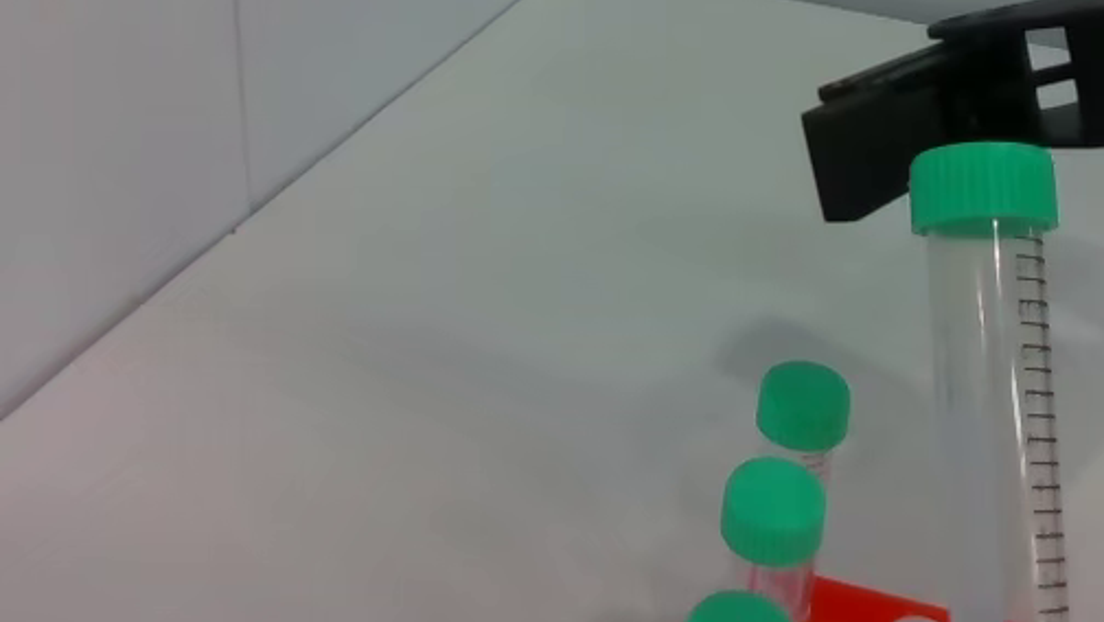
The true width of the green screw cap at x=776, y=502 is 2.0 cm.
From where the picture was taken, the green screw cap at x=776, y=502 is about 26.8 cm away.
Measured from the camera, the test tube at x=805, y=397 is 30.1 cm away.
